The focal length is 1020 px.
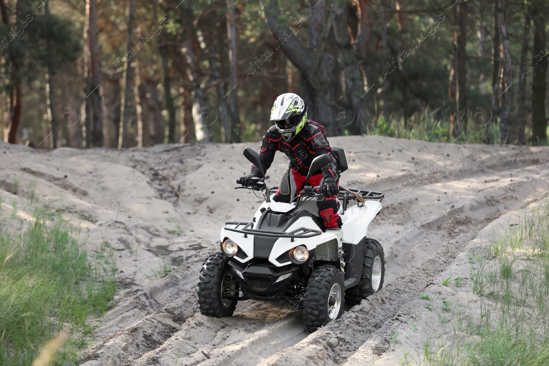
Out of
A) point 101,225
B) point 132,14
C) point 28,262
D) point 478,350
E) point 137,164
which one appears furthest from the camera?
point 132,14

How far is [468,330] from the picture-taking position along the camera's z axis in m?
9.03

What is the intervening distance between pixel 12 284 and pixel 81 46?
26583 millimetres

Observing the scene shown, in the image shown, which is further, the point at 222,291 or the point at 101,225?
the point at 101,225

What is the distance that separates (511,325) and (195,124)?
31.3 meters

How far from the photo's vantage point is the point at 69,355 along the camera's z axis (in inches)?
350

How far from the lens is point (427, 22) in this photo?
49219 millimetres

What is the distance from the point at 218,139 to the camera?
58187mm

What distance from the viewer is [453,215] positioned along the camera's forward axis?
17.7 m

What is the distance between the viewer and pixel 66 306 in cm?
1062

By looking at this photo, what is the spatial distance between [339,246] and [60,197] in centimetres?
808

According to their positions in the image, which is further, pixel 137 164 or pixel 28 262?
pixel 137 164

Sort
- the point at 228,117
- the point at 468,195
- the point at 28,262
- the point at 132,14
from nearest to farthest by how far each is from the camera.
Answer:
1. the point at 28,262
2. the point at 468,195
3. the point at 132,14
4. the point at 228,117

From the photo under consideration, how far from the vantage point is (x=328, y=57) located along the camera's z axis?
2953 cm

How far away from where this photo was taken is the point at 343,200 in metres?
12.0

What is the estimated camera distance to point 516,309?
10.0 meters

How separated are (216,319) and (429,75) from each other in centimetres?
3593

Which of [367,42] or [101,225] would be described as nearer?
[101,225]

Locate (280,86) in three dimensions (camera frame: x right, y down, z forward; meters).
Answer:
(0.26, -4.44, 46.87)

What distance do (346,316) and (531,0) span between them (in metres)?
21.4

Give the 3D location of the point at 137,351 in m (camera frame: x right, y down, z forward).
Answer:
(-1.24, 1.53, 9.20)

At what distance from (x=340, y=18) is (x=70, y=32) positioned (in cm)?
958

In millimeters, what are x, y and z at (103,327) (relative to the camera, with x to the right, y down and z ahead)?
(-1746, 1478, 10406)
